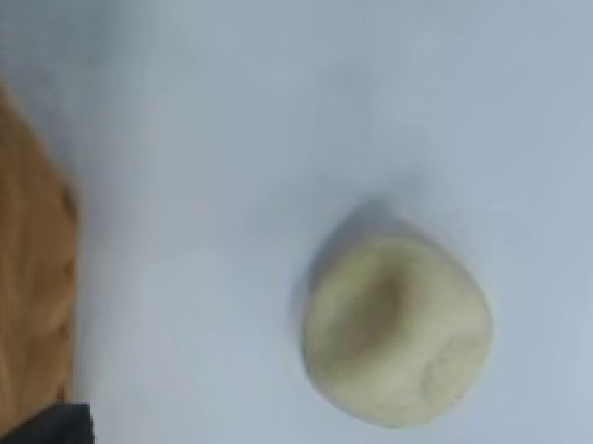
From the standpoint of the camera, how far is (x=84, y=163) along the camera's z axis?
9.29 inches

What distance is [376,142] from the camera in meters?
0.218

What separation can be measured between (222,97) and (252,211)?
3.3cm

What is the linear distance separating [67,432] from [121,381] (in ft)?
0.446

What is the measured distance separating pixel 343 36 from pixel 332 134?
0.086 ft

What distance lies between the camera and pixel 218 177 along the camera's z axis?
0.748 ft

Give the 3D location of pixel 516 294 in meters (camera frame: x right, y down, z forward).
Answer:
(0.061, 0.020, 0.217)

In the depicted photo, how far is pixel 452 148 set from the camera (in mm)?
217

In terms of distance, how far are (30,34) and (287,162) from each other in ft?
0.266

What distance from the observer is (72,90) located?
0.768 feet

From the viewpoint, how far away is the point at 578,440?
216 mm

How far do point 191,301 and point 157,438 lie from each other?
0.142ft

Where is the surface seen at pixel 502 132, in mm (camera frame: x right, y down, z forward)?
(56, -24, 215)

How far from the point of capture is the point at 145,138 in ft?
0.757

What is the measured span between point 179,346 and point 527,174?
0.113m

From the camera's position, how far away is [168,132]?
0.752 ft

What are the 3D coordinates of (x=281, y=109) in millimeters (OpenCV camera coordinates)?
(-4, -31, 222)

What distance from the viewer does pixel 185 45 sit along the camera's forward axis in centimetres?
22.5
